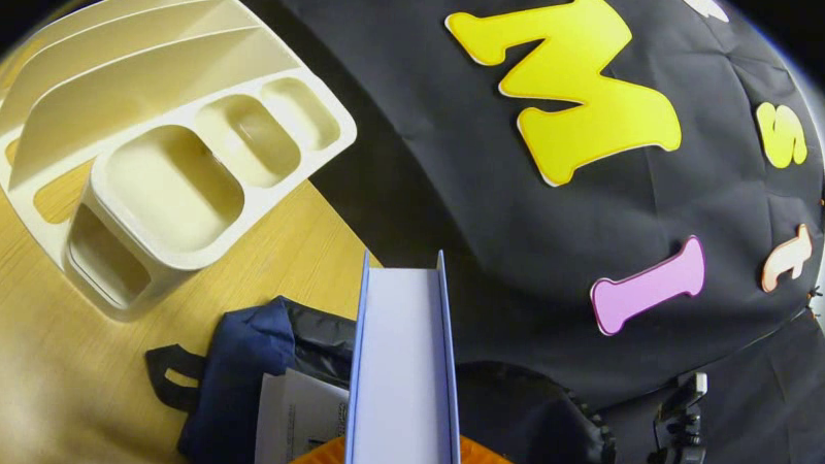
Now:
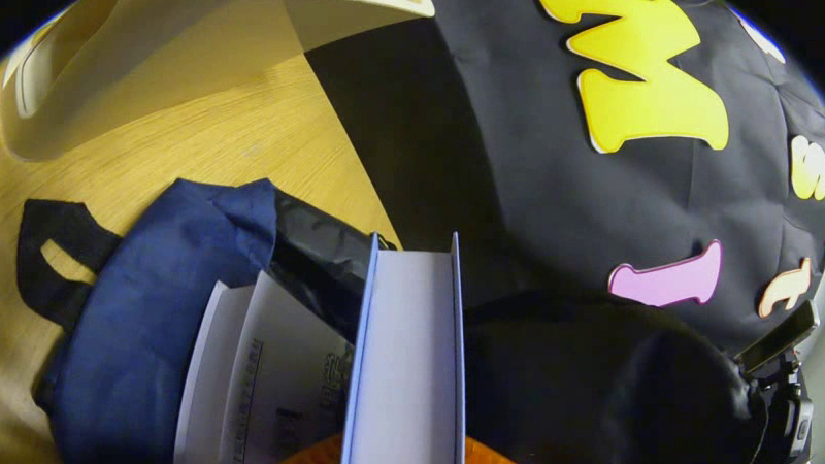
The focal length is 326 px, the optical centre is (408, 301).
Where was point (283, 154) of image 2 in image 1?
[287, 259]
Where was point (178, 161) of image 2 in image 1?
[220, 294]
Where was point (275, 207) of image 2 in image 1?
[289, 318]
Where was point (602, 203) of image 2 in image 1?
[567, 231]
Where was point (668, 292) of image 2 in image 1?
[655, 293]
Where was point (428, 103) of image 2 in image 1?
[392, 182]
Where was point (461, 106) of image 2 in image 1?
[419, 179]
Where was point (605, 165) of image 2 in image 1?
[562, 196]
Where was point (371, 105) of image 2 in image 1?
[348, 190]
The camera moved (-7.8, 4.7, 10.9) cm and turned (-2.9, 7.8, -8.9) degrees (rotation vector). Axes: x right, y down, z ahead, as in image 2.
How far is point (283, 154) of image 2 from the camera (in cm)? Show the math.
Same point in image 1: (287, 259)
Lens distortion: too large to triangulate
Depth by eye ~ 26.4 cm
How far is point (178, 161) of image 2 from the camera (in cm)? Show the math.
Same point in image 1: (220, 294)
Lens distortion: too large to triangulate
Depth by eye ~ 15.2 cm
